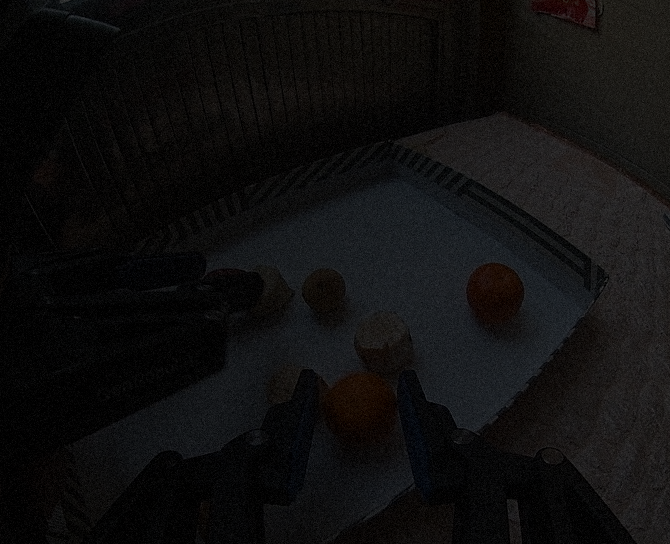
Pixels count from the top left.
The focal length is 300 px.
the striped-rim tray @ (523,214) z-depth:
17.8 centimetres
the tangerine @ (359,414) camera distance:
10.9 centimetres
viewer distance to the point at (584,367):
12.9 centimetres
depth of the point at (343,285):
17.1 centimetres
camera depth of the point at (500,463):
5.6 centimetres
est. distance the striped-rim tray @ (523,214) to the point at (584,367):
10.9 centimetres
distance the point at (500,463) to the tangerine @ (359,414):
6.2 centimetres
